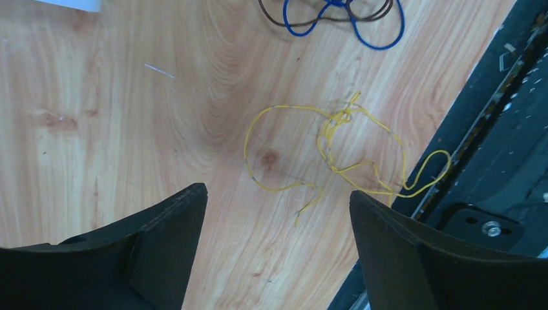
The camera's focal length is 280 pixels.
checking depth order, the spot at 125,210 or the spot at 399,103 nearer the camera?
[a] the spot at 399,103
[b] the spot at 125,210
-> a
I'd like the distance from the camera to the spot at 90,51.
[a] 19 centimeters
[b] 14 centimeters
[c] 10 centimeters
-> a
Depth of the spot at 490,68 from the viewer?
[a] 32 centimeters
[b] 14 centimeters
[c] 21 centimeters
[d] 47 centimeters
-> c
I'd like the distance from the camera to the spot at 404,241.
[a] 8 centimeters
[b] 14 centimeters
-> a
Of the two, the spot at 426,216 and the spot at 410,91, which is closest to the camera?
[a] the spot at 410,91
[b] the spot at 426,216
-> a
